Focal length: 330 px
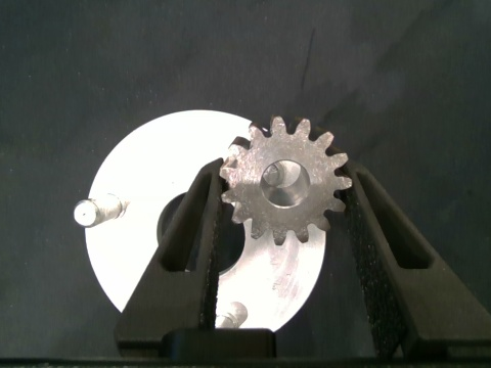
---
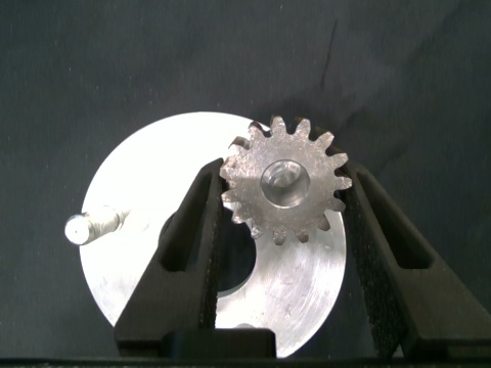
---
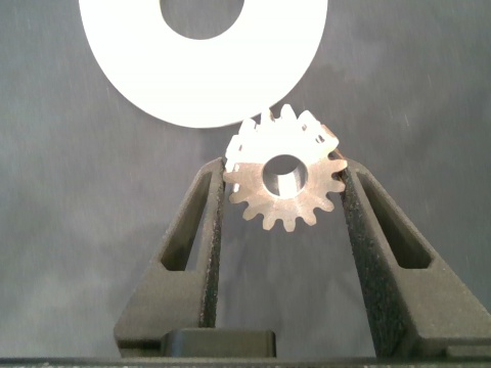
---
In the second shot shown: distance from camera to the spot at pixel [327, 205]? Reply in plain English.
I'd estimate 105 millimetres.
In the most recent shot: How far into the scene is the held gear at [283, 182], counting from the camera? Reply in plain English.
116 millimetres from the camera.
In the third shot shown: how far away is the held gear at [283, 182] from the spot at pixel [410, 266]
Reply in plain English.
It's about 49 millimetres.
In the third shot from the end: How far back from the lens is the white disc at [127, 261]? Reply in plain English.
It's 190 millimetres away.
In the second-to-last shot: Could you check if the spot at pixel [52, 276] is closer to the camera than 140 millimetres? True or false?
false
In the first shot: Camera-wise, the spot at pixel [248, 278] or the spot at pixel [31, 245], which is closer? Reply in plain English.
Going with the spot at pixel [248, 278].
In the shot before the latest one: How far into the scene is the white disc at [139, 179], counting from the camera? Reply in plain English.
The depth is 163 millimetres.
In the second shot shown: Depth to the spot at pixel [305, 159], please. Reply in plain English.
Close to 102 millimetres.
